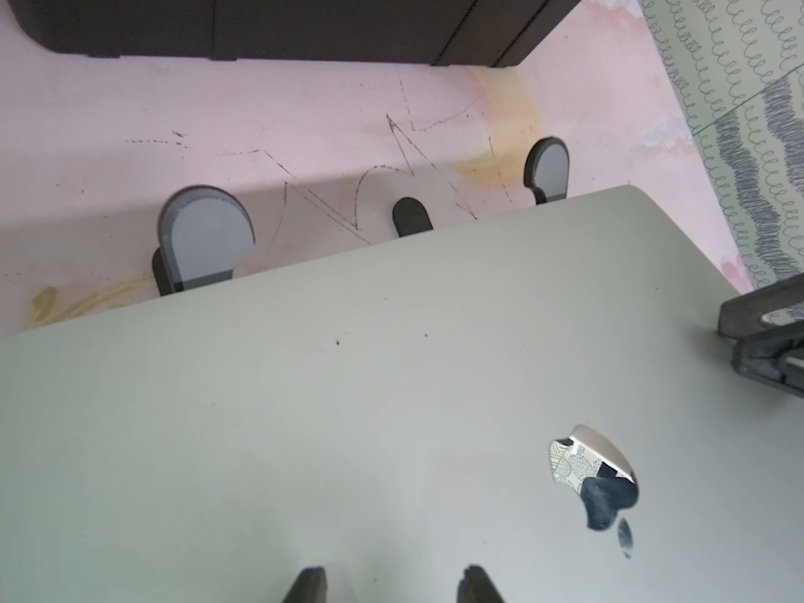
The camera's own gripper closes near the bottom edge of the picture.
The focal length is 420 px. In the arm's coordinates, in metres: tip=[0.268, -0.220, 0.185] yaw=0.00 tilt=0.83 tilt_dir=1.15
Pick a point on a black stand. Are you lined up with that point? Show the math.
Black stand: pixel (205, 240)
Spot straight below the gripper: (366, 575)
Error right in the picture ≈ -0.048 m
Error up in the picture ≈ 0.094 m
Picture right, in the arm's axes = (cos(yaw), sin(yaw)) = (cos(0.00), sin(0.00)) = (1.000, 0.000)
Picture up, in the arm's axes = (-sin(yaw), cos(yaw)) = (0.000, 1.000)
Move = error right · picture right + error up · picture up = -0.048 · (1.000, 0.000) + 0.094 · (0.000, 1.000) = (-0.048, 0.094) m
Goal = tip + move = (0.268, -0.220) + (-0.048, 0.094) = (0.220, -0.126) m
Length of the move = √((-0.048)² + 0.094²) = 0.106 m
Lined up (within 0.02 m)? 0.106 ≥ 0.02, so no
